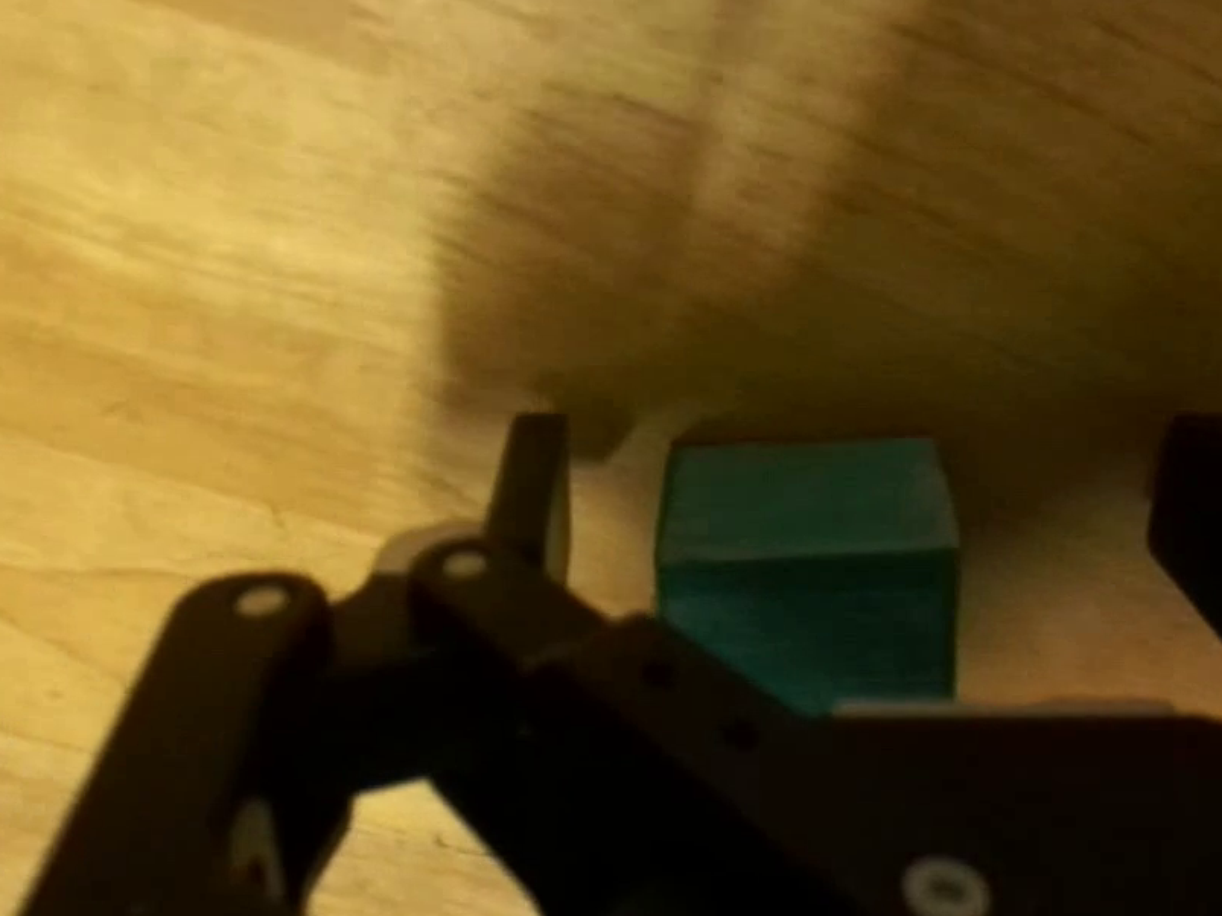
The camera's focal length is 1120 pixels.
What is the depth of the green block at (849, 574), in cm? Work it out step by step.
True size ≈ 3.9 cm
Opposite edges: (655, 579), (959, 572)
Size in pixels = sqrt((959 - 655)^2 + (579 - 572)^2) = 304 px
Depth = focal length * true size / size in pixels = 1120 * 3.9 / 304 = 14.4 cm
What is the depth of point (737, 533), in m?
0.147
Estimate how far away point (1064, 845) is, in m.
0.081
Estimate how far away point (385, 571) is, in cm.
12.2
